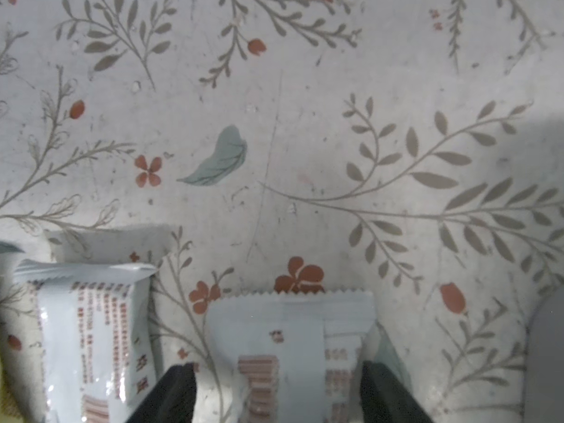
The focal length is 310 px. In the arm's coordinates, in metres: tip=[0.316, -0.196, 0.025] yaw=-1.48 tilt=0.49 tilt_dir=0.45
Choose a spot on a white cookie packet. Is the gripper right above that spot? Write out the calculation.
White cookie packet: at (277, 325)
Going straight down, the gripper lands at: (273, 380)
Gap right in the image ≈ 0.001 m
Gap up in the image ≈ 0.014 m
Image right, in the arm's axes = (cos(yaw), sin(yaw)) = (cos(-1.48), sin(-1.48)) = (0.091, -0.996)
Image up, in the arm's axes = (-sin(yaw), cos(yaw)) = (0.996, 0.091)
Move = gap right × image right + gap up × image up = 0.001 × (0.091, -0.996) + 0.014 × (0.996, 0.091) = (0.014, 0.000) m
New position = tip + move = (0.316, -0.196) + (0.014, 0.000) = (0.330, -0.196) m
Distance to move = √(0.014² + 0.000²) = 0.014 m
Lined up (within 0.02 m)? 0.014 < 0.02, so yes
